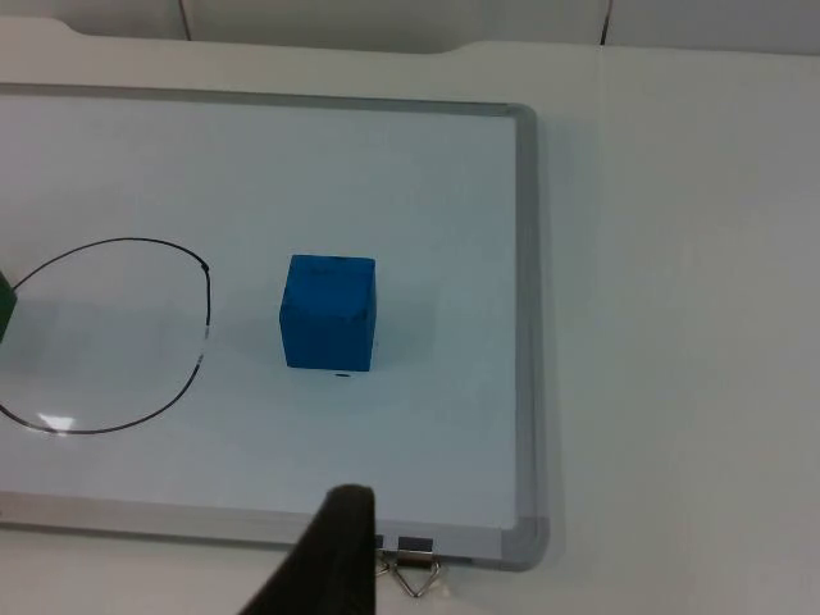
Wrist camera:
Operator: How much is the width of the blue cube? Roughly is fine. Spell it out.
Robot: five centimetres
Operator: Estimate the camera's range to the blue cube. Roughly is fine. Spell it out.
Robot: forty-three centimetres
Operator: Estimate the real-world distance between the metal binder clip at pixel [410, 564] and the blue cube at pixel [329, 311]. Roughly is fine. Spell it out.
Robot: fourteen centimetres
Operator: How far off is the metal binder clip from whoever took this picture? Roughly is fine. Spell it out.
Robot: thirty-nine centimetres
